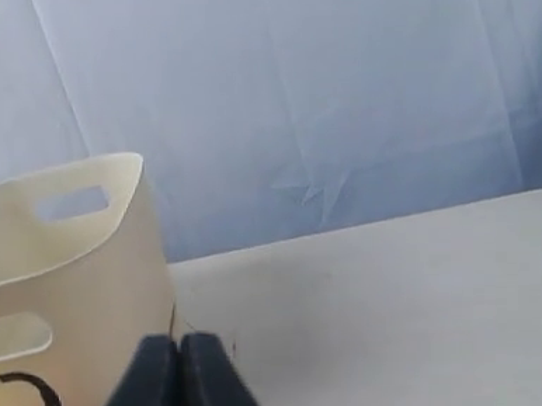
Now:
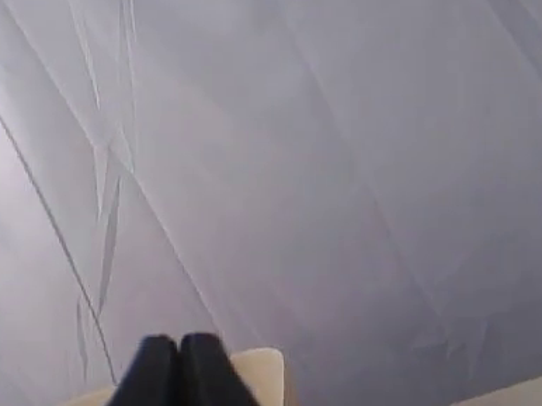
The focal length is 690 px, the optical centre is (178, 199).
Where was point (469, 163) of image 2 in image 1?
[368, 3]
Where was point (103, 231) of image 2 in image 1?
out of view
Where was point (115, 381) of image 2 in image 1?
out of view
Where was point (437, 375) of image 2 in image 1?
[293, 217]
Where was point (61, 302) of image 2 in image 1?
out of view
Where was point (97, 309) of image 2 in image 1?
out of view
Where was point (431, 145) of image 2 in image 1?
out of view
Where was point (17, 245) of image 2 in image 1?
out of view
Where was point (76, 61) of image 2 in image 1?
out of view
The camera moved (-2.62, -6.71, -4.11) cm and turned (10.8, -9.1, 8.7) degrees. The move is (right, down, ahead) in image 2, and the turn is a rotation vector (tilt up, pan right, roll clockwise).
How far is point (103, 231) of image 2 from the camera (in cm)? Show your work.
Same point in image 1: out of view, so can't triangulate
Depth by eye ≈ 90.0 cm
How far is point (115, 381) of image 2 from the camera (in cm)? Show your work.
Same point in image 1: out of view, so can't triangulate
Depth by eye ≈ 95.4 cm
